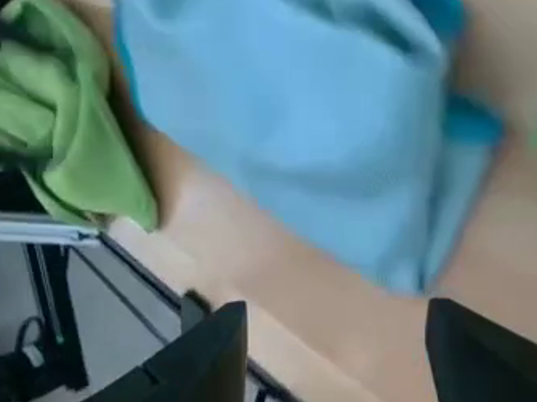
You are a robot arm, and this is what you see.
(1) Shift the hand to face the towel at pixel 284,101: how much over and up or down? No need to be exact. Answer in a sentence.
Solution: You point straight at the towel at pixel 284,101 after moving 1 centimetre left and 4 centimetres up.
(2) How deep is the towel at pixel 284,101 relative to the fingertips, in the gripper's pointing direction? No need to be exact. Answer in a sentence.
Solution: The forward distance from the fingertips along the tool axis to the towel at pixel 284,101 is 8 centimetres.
